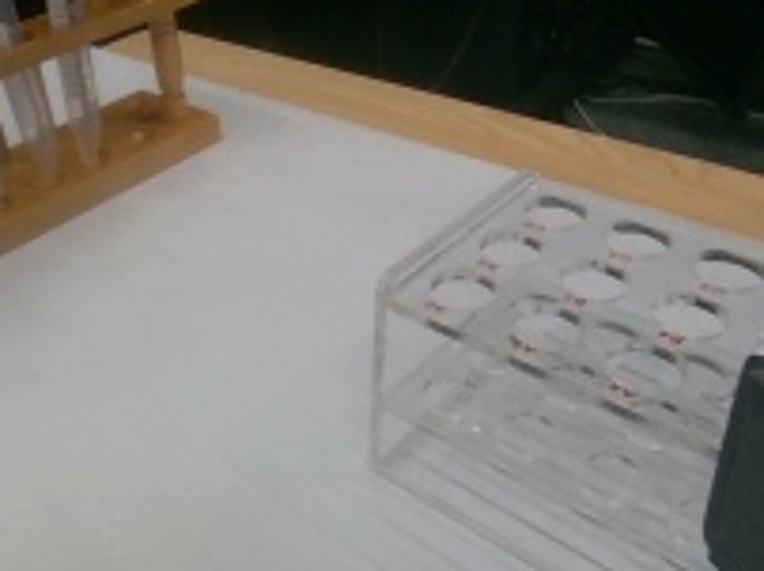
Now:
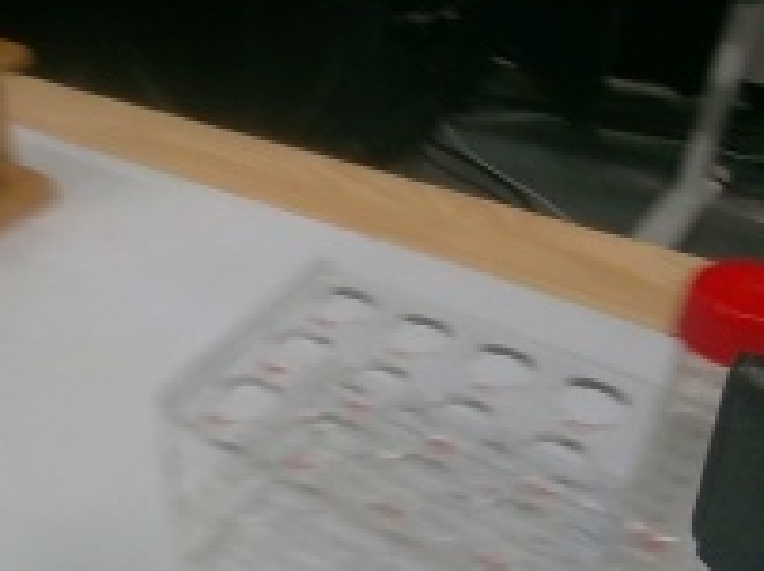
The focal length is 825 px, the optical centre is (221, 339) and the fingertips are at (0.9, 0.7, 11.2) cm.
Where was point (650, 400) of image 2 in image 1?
out of view
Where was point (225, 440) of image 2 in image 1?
[443, 324]
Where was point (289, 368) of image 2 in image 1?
[503, 266]
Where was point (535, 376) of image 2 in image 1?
out of view
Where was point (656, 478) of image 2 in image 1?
out of view
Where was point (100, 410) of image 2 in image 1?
[277, 325]
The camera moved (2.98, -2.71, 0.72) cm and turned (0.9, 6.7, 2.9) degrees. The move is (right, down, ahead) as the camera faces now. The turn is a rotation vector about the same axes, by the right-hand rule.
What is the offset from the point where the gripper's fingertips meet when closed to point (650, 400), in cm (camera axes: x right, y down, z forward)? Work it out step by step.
In image 1: out of view, so can't triangulate
Depth ≈ 20.3 cm
Right of the camera = (x - centre x) · depth / focal length = (650 - 221) · 20.3 / 825 = 10.6 cm
Down from the camera = (y - centre y) · depth / focal length = (400 - 339) · 20.3 / 825 = 1.5 cm
Offset = (right, down, depth) - fingertips = (10.6, 1.5, 20.3) - (0.9, 0.7, 11.2) = (9.7, 0.8, 9.1) cm
Between the fingers? no
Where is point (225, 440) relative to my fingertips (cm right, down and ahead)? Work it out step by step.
In image 1: (443, 324)
Lens distortion: small
Without the rotation = (443, 324) rotated by (-0.9, -6.7, -2.9) degrees = (342, 329)
Shift in x = 342 - 225 = 117 px
Pixels from centre = 342 - 221 = 121 px
Depth = (focal length · move right - pixels from centre · move ahead) / shift = (825 · 2.98 - 121 · 0.72) / 117 = (2458.5 - 87.12) / 117 = 2371.38 / 117 = 20.3 cm
Right of the camera = (x - centre x) · depth / focal length = (225 - 221) · 20.3 / 825 = 0.1 cm
Down from the camera = (y - centre y) · depth / focal length = (440 - 339) · 20.3 / 825 = 2.5 cm
Offset = (right, down, depth) - fingertips = (0.1, 2.5, 20.3) - (0.9, 0.7, 11.2) = (-0.8, 1.8, 9.1) cm
Between the fingers? no
